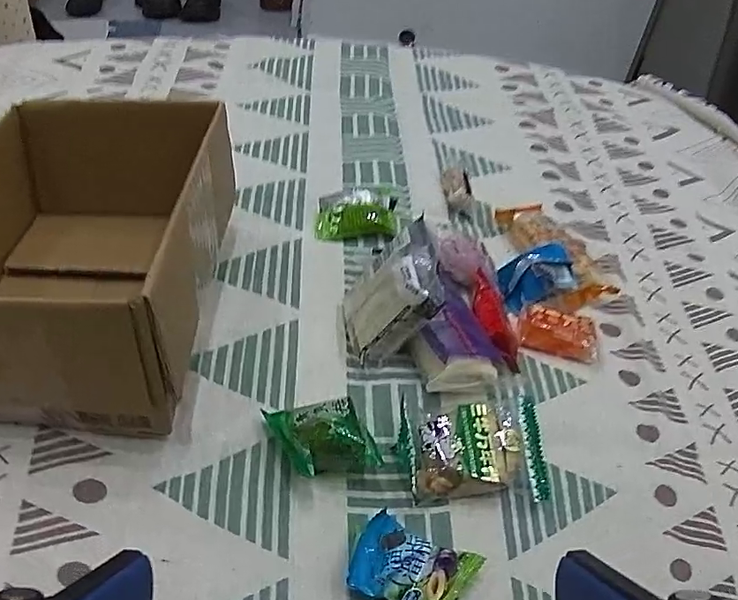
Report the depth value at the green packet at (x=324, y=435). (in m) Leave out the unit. 0.312
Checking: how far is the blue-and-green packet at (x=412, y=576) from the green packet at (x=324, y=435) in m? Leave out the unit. 0.080
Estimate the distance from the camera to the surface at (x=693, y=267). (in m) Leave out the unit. 0.518
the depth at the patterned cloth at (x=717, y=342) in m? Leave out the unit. 0.455
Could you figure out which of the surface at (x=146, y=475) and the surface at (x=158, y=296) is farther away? surface at (x=146, y=475)
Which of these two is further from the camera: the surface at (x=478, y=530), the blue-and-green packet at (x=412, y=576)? surface at (x=478, y=530)
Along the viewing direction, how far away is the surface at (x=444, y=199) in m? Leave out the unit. 0.527
